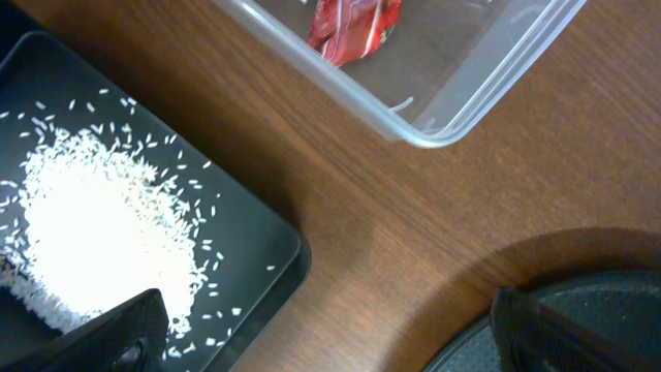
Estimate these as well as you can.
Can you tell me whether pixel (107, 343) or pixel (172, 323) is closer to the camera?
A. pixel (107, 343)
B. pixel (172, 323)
A.

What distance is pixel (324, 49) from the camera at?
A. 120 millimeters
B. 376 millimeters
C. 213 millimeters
C.

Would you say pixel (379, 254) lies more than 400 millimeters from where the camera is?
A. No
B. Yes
A.

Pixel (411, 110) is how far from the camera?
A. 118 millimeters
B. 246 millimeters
B.

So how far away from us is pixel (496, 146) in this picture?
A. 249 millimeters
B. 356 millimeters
A.

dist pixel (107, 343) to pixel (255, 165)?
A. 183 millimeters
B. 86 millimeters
A.

